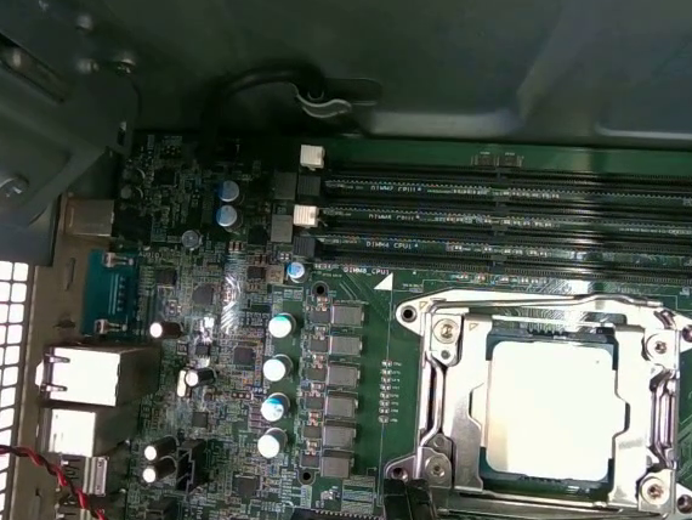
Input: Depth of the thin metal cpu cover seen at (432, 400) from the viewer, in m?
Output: 0.164
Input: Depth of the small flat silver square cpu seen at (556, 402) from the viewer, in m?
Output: 0.155
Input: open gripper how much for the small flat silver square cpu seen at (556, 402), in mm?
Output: 44
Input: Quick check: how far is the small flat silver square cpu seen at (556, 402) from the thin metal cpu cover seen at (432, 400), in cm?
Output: 4.0
